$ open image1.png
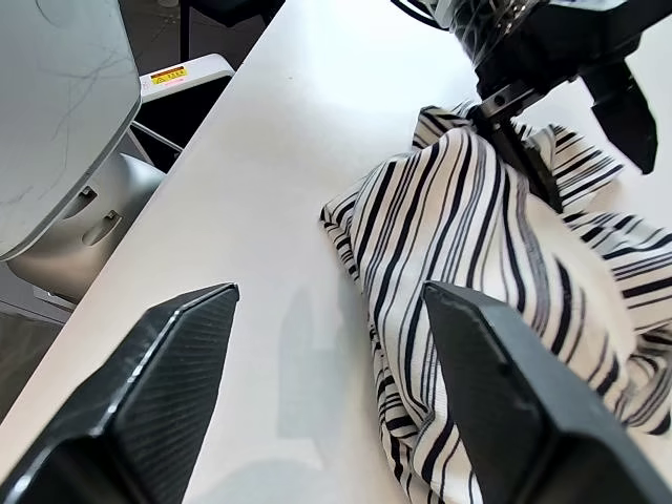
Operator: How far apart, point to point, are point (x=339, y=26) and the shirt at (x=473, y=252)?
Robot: 37.4 centimeters.
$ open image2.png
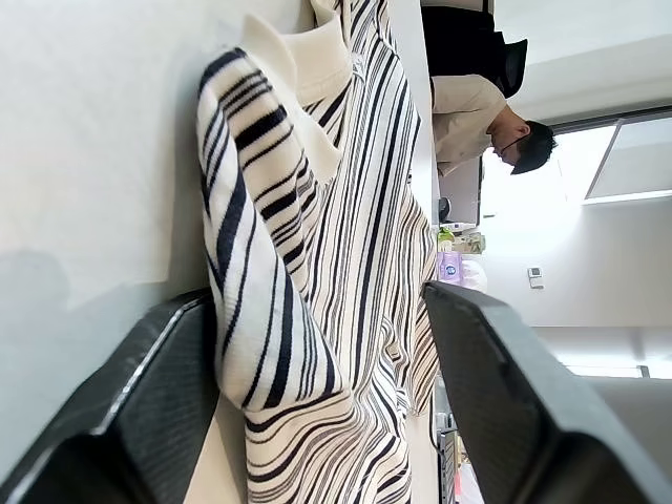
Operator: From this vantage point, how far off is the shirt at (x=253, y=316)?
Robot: 7.6 centimeters.
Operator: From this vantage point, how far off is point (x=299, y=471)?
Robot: 10.9 centimeters.
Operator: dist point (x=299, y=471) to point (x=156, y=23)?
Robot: 13.7 centimeters.
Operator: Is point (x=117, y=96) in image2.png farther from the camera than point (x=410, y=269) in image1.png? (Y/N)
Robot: N.
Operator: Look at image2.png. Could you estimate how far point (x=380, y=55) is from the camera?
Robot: 21.3 centimeters.
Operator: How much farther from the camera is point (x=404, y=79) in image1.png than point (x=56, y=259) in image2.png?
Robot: 27.1 centimeters.
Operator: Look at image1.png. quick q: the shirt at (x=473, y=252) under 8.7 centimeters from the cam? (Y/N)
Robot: N.
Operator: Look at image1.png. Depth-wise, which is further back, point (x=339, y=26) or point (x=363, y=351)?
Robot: Point (x=339, y=26).
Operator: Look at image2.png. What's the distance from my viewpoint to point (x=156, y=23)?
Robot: 7.9 centimeters.
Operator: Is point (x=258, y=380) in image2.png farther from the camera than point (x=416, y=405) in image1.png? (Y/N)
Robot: N.
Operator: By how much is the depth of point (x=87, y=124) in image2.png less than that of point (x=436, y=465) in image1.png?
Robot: 8.0 centimeters.
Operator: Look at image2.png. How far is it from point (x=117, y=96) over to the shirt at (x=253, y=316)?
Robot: 5.9 centimeters.
